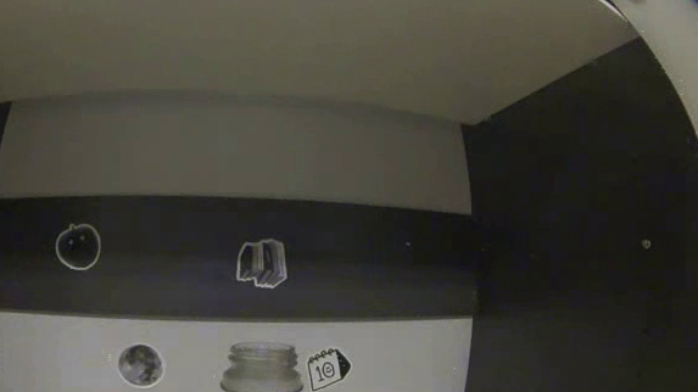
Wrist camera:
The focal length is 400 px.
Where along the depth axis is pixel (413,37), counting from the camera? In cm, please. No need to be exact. 27 centimeters.
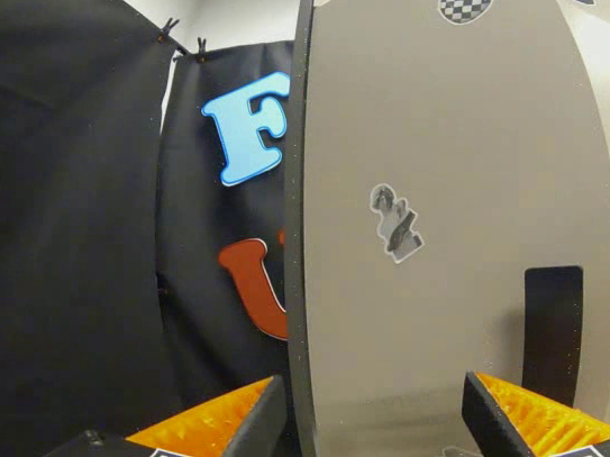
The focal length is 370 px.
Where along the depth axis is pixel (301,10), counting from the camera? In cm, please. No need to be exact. 36 centimeters.
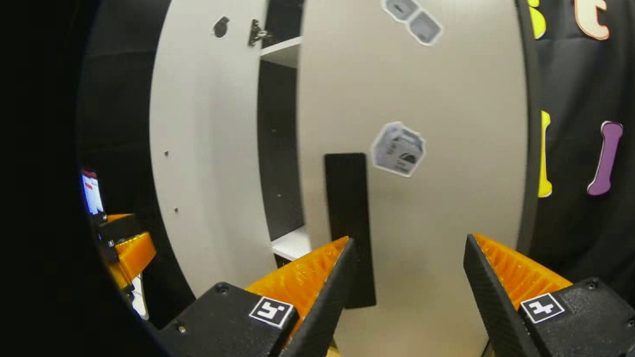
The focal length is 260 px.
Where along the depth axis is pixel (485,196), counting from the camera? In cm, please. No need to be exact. 25 centimeters.
